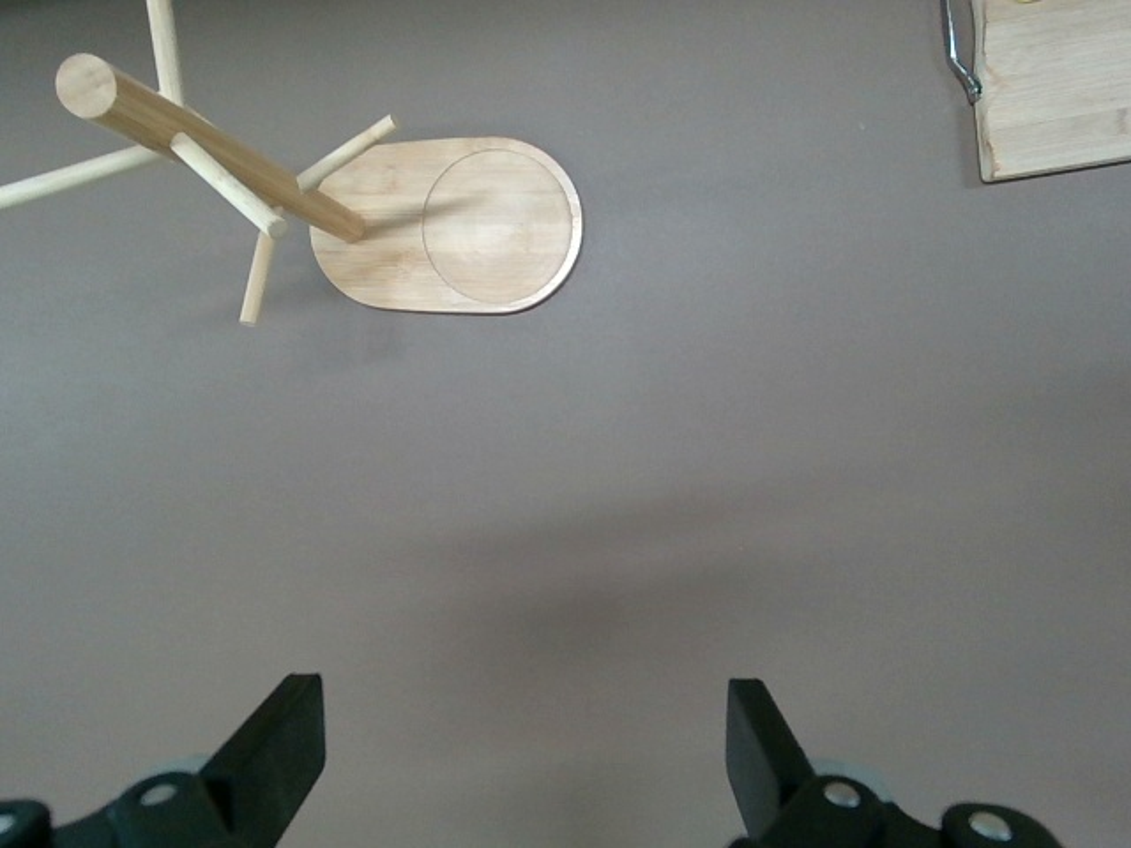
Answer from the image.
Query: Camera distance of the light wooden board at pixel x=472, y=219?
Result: 54.0 cm
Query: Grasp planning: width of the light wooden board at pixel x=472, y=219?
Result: 17.1 cm
